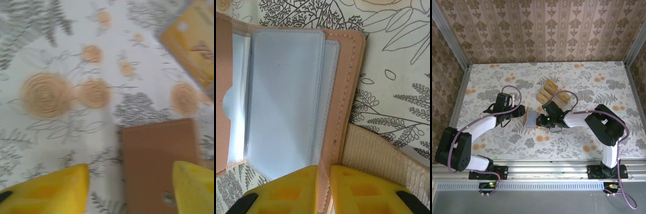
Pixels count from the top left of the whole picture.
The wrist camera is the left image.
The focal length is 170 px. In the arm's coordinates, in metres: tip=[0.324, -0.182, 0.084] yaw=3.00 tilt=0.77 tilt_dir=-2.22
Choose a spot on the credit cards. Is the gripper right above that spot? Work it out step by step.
Credit cards: pixel (206, 44)
Where the gripper would land: (98, 160)
Error right in the image ≈ 0.108 m
Error up in the image ≈ 0.118 m
Image right, in the arm's axes = (cos(yaw), sin(yaw)) = (cos(3.00), sin(3.00)) = (-0.990, 0.141)
Image up, in the arm's axes = (-sin(yaw), cos(yaw)) = (-0.141, -0.990)
Move = error right × image right + error up × image up = 0.108 × (-0.990, 0.141) + 0.118 × (-0.141, -0.990) = (-0.124, -0.102) m
Goal = tip + move = (0.324, -0.182) + (-0.124, -0.102) = (0.200, -0.284) m
Distance to move = √((-0.124)² + (-0.102)²) = 0.161 m
Lined up (within 0.02 m)? 0.161 ≥ 0.02, so no
